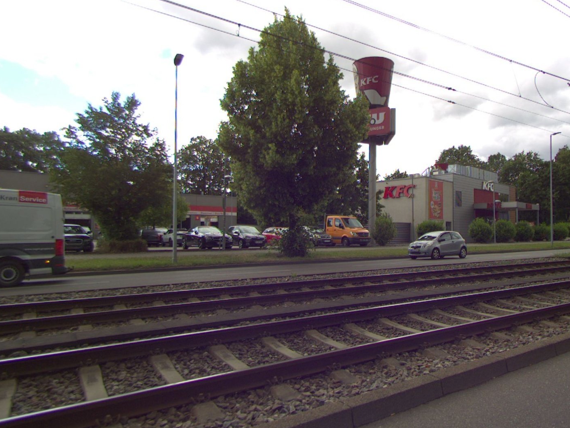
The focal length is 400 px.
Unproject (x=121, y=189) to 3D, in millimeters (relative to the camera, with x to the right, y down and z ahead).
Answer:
(-8229, -1163, 21345)

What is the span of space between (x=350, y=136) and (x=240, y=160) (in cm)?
538

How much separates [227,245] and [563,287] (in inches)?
708

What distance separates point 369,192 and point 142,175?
1790 centimetres

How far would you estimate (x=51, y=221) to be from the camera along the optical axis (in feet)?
38.7

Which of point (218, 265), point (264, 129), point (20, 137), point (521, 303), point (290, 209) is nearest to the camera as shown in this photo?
point (521, 303)

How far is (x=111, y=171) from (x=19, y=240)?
9835 millimetres

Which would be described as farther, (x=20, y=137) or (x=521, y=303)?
(x=20, y=137)

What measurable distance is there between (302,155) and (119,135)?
10645 mm

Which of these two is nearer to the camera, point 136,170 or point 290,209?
point 290,209

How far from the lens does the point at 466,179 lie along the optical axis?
47.4m

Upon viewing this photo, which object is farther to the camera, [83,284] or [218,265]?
[218,265]

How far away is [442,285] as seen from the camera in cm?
874

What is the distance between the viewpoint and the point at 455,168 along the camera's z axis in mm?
49122

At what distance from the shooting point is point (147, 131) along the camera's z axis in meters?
23.9

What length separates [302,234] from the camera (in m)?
20.7

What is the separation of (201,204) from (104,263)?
50.5m

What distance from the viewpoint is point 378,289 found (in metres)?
8.60

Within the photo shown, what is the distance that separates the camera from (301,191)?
20.4 metres

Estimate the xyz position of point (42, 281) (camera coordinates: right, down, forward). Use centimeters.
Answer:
(-648, 176, 1152)

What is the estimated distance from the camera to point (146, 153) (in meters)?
22.1

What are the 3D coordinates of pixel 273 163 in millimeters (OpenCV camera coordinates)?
(-436, -2086, 17483)

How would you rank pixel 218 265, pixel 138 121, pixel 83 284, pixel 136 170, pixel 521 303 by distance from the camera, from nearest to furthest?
1. pixel 521 303
2. pixel 83 284
3. pixel 218 265
4. pixel 136 170
5. pixel 138 121
